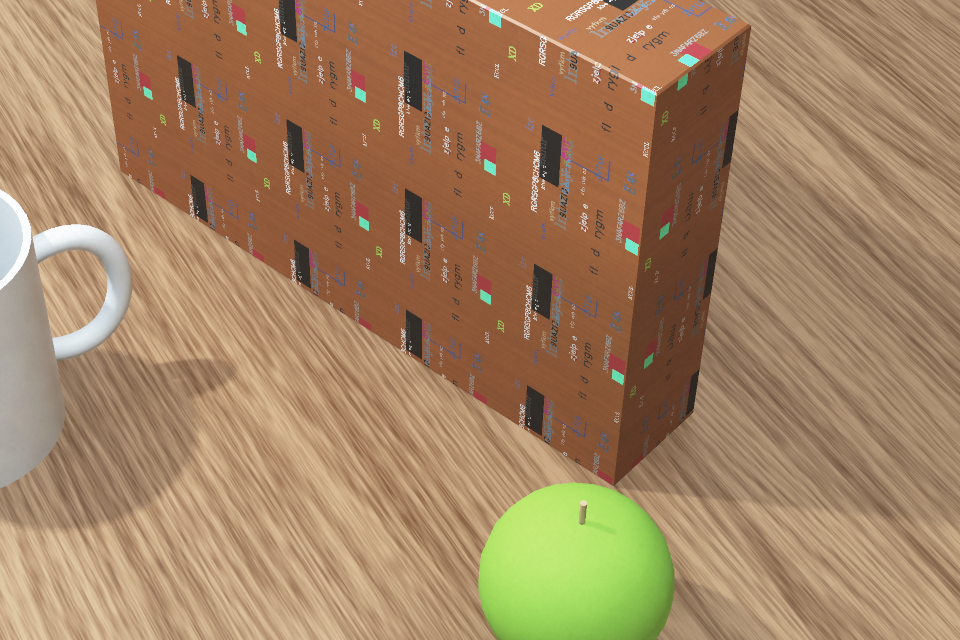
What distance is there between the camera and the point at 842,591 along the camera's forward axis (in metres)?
0.70

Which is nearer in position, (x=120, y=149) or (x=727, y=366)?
(x=727, y=366)

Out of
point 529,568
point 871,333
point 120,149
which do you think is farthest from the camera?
point 120,149

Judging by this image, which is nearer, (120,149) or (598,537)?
(598,537)

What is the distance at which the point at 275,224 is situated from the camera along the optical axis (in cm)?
79.8

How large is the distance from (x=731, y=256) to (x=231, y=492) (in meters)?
0.26

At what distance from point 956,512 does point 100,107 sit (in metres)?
0.45

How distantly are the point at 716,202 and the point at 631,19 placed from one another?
0.279 feet

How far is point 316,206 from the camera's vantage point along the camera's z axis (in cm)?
76.9

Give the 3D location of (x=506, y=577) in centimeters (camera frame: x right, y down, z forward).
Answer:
(0.9, 8.9, 63.4)

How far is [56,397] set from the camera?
0.73m

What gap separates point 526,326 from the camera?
0.71m

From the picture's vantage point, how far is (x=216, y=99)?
2.549 feet

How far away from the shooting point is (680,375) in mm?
731

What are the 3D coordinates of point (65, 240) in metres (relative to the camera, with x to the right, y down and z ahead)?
(-0.160, -0.031, 0.709)

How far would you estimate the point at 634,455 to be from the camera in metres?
0.73

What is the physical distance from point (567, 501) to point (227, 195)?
25.2 centimetres

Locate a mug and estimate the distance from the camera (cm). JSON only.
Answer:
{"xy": [31, 336], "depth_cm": 69.8}
